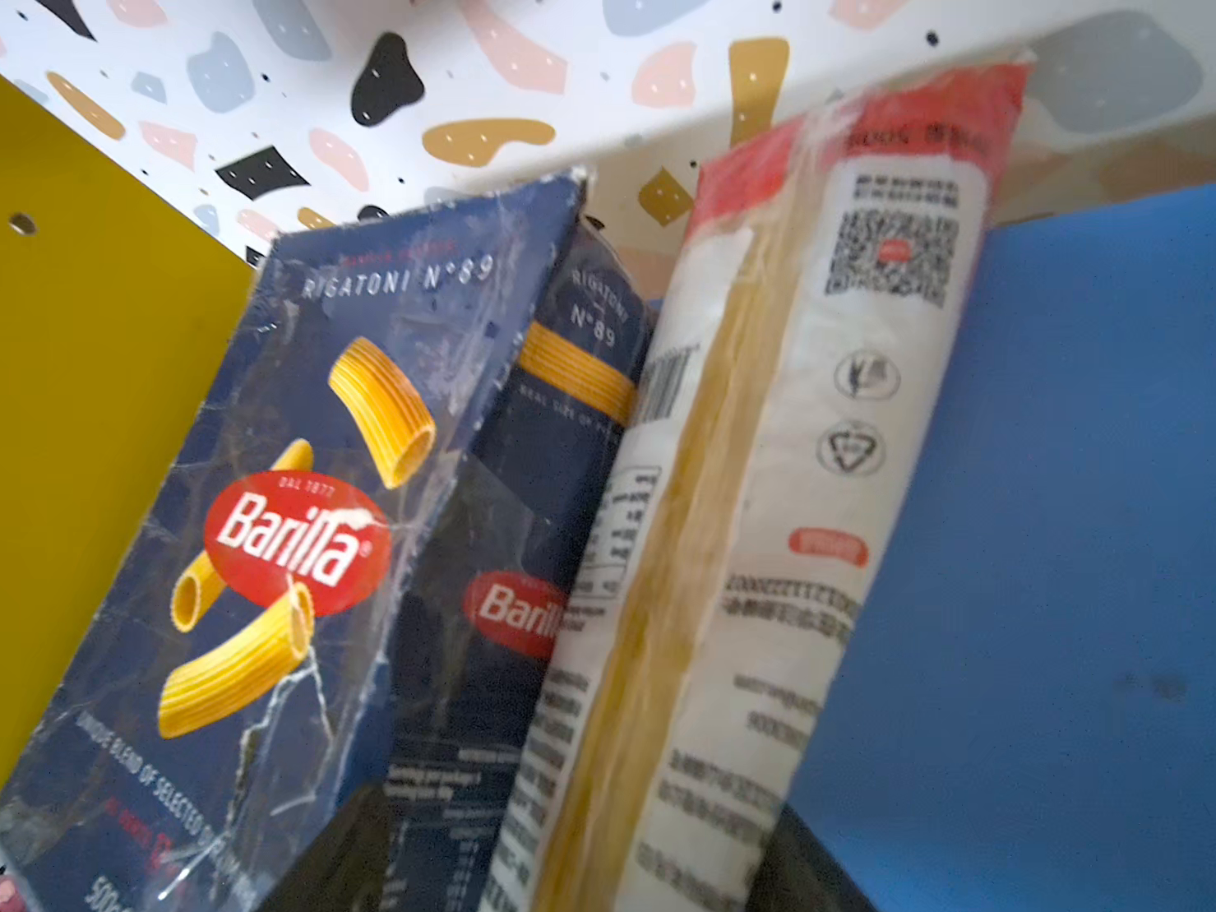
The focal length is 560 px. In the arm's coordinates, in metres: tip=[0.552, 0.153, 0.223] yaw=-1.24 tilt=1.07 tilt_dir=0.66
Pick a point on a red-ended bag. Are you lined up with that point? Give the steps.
Red-ended bag: pixel (767, 512)
Spot straight below the gripper: (588, 808)
Error right in the image ≈ 0.042 m
Error up in the image ≈ 0.045 m
Image right, in the arm's axes = (cos(yaw), sin(yaw)) = (cos(-1.24), sin(-1.24)) = (0.325, -0.946)
Image up, in the arm's axes = (-sin(yaw), cos(yaw)) = (0.946, 0.325)
Move = error right · image right + error up · image up = 0.042 · (0.325, -0.946) + 0.045 · (0.946, 0.325) = (0.056, -0.025) m
New position = tip + move = (0.552, 0.153) + (0.056, -0.025) = (0.608, 0.128) m
Distance to move = √(0.056² + (-0.025)²) = 0.061 m
Lined up (within 0.02 m)? 0.061 ≥ 0.02, so no
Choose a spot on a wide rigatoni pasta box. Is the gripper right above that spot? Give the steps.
Wide rigatoni pasta box: pixel (261, 548)
Spot straight below the gripper: (588, 808)
Error right in the image ≈ -0.086 m
Error up in the image ≈ 0.059 m
Image right, in the arm's axes = (cos(yaw), sin(yaw)) = (cos(-1.24), sin(-1.24)) = (0.325, -0.946)
Image up, in the arm's axes = (-sin(yaw), cos(yaw)) = (0.946, 0.325)
Move = error right · image right + error up · image up = -0.086 · (0.325, -0.946) + 0.059 · (0.946, 0.325) = (0.028, 0.101) m
New position = tip + move = (0.552, 0.153) + (0.028, 0.101) = (0.580, 0.254) m
Distance to move = √(0.028² + 0.101²) = 0.105 m
Lined up (within 0.02 m)? 0.105 ≥ 0.02, so no
